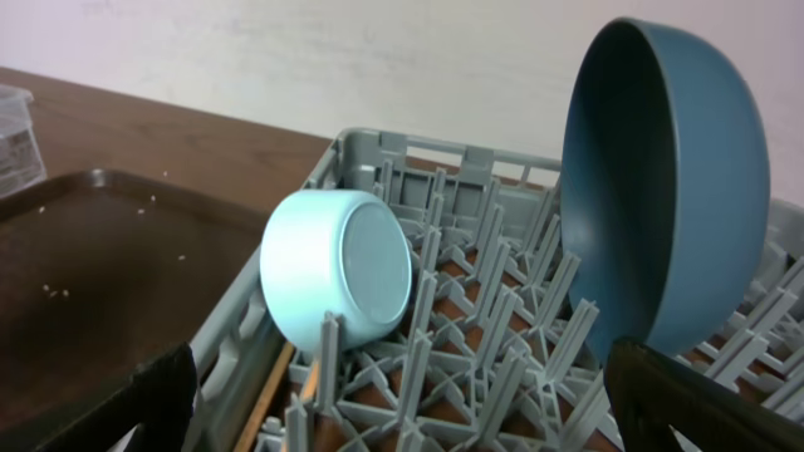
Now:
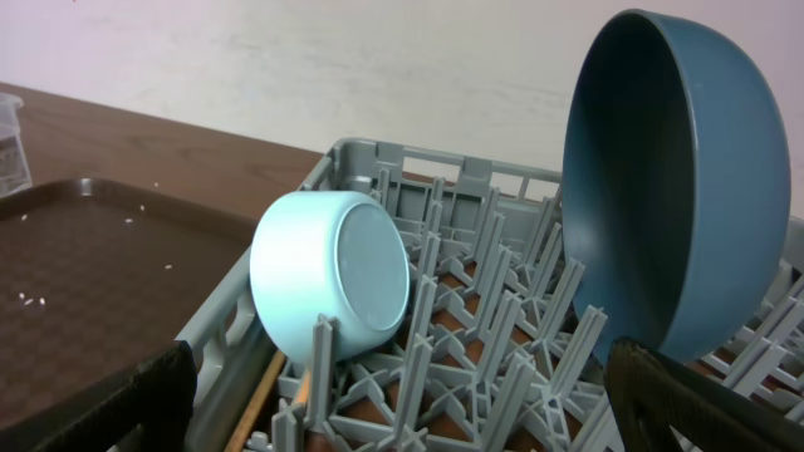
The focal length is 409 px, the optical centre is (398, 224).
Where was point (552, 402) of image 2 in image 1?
[546, 387]
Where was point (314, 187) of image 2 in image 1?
[319, 182]
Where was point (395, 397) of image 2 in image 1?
[398, 384]
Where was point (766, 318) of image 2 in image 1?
[757, 305]
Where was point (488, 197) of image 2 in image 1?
[489, 187]
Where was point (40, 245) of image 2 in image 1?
[59, 237]
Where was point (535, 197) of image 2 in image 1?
[537, 182]
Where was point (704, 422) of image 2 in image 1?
on the gripper
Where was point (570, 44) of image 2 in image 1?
[575, 28]
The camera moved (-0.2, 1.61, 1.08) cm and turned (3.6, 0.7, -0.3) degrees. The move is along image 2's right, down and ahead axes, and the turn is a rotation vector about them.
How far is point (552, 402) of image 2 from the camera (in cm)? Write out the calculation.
In image 1: (546, 387)
Lens distortion: small
Without the rotation = (546, 387) rotated by (-3.6, -0.7, 0.3) degrees = (543, 418)
Shift in y = 418 − 402 = 16 px
Pixels from centre = 418 − 224 = 194 px
Depth = (focal length × move down − pixels from centre × move ahead) / shift = (409 × 1.61 − 194 × 1.08) / 16 = (658.49 − 209.52) / 16 = 448.97 / 16 = 28.1 cm
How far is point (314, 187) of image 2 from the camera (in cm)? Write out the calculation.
In image 1: (319, 182)
Lens distortion: small
Without the rotation = (319, 182) rotated by (-3.6, -0.7, 0.3) degrees = (314, 207)
Shift in y = 207 − 187 = 20 px
Pixels from centre = 207 − 224 = -17 px
Depth = (focal length × move down − pixels from centre × move ahead) / shift = (409 × 1.61 − (-17) × 1.08) / 20 = (658.49 − (-18.36)) / 20 = 676.85 / 20 = 33.8 cm
